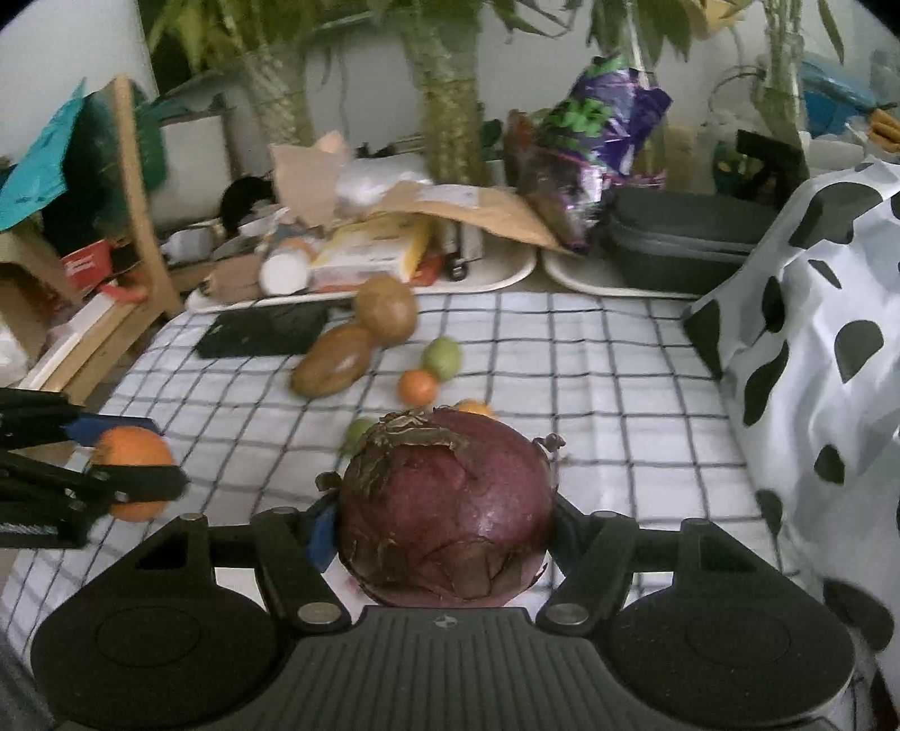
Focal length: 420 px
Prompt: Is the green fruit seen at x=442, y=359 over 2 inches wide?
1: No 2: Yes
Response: 1: No

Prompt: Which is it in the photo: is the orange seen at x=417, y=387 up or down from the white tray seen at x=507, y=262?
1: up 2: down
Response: 2: down

